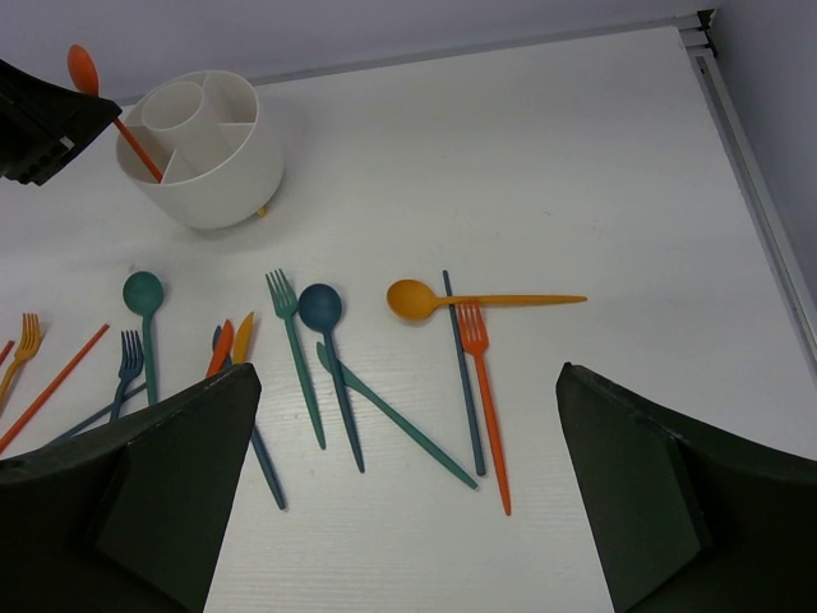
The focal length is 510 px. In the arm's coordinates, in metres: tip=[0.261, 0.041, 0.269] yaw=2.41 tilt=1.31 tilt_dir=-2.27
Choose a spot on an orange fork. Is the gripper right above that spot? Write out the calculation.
Orange fork: pixel (469, 313)
Going straight down, the gripper lands at: (461, 481)
Error right in the image ≈ 0.014 m
Error up in the image ≈ 0.142 m
Image right, in the arm's axes = (cos(yaw), sin(yaw)) = (cos(2.41), sin(2.41)) = (-0.744, 0.668)
Image up, in the arm's axes = (-sin(yaw), cos(yaw)) = (-0.668, -0.744)
Move = error right × image right + error up × image up = 0.014 × (-0.744, 0.668) + 0.142 × (-0.668, -0.744) = (-0.105, -0.096) m
Goal = tip + move = (0.261, 0.041) + (-0.105, -0.096) = (0.156, -0.055) m
Length of the move = √((-0.105)² + (-0.096)²) = 0.142 m
Lined up (within 0.02 m)? 0.142 ≥ 0.02, so no
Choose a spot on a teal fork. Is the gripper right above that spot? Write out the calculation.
Teal fork: pixel (285, 300)
Going straight down, the gripper lands at: (461, 481)
Error right in the image ≈ -0.161 m
Error up in the image ≈ 0.169 m
Image right, in the arm's axes = (cos(yaw), sin(yaw)) = (cos(2.41), sin(2.41)) = (-0.744, 0.668)
Image up, in the arm's axes = (-sin(yaw), cos(yaw)) = (-0.668, -0.744)
Move = error right × image right + error up × image up = -0.161 × (-0.744, 0.668) + 0.169 × (-0.668, -0.744) = (0.007, -0.233) m
Goal = tip + move = (0.261, 0.041) + (0.007, -0.233) = (0.268, -0.192) m
Length of the move = √(0.007² + (-0.233)²) = 0.233 m
Lined up (within 0.02 m)? 0.233 ≥ 0.02, so no
